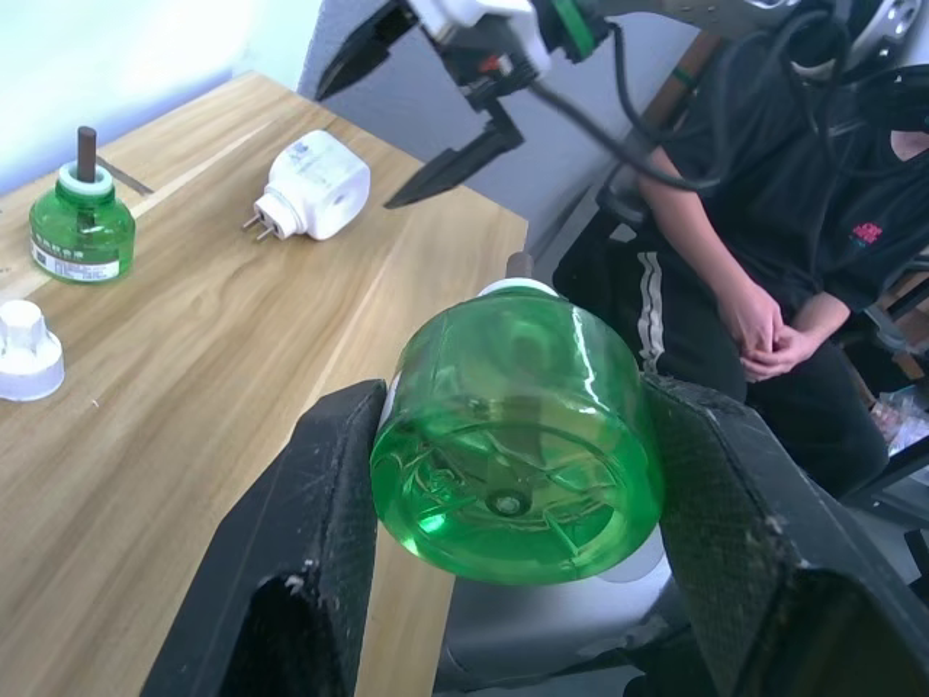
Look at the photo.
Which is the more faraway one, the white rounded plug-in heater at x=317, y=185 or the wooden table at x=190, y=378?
white rounded plug-in heater
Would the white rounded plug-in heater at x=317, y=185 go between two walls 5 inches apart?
Yep.
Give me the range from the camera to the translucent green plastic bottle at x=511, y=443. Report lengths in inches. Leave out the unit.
3.2
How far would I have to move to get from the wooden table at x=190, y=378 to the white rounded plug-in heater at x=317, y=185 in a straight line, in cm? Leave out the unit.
15.9
